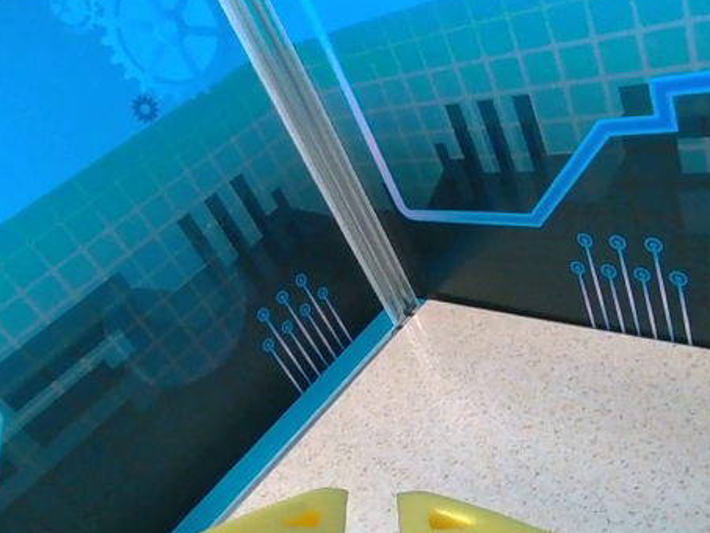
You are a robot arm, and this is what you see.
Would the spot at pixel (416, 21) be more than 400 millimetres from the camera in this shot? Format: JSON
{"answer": true}
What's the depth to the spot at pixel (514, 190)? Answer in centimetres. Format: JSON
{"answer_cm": 67.9}
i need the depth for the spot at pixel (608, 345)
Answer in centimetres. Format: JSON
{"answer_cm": 68.5}
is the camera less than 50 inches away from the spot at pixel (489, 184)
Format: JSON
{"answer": true}
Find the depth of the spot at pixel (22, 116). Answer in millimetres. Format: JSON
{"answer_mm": 627}
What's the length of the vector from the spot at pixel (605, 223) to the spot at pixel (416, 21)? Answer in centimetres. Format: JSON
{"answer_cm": 28.2}
